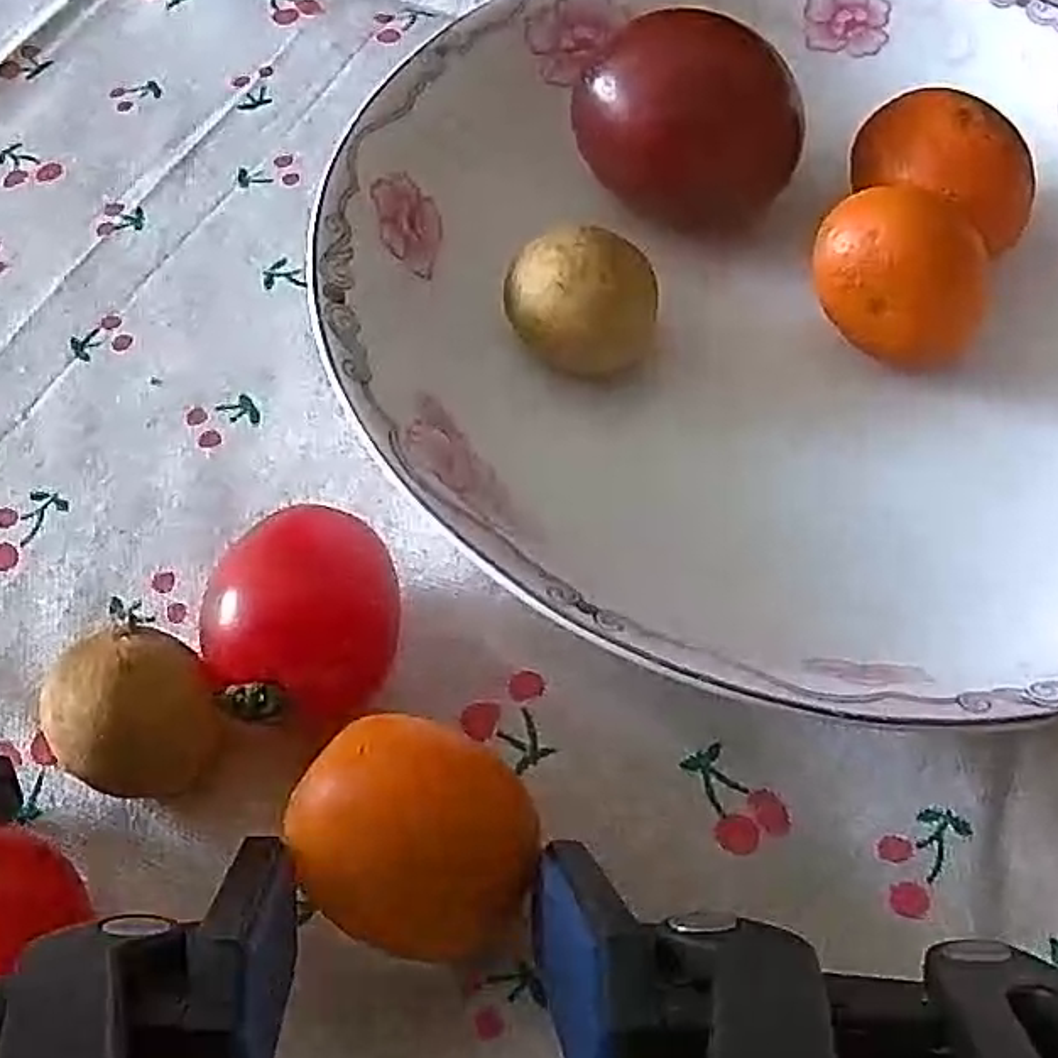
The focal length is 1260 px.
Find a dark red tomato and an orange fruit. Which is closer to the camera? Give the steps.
Dark red tomato: pixel (306, 607), depth: about 17.7 cm
Orange fruit: pixel (409, 828), depth: about 14.6 cm
Comparison: 14.6 < 17.7
Closer to the camera: orange fruit
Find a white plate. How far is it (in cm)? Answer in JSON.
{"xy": [1048, 524], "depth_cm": 18.7}
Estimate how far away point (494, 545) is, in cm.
16.8
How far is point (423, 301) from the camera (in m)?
0.212
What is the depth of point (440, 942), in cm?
14.8
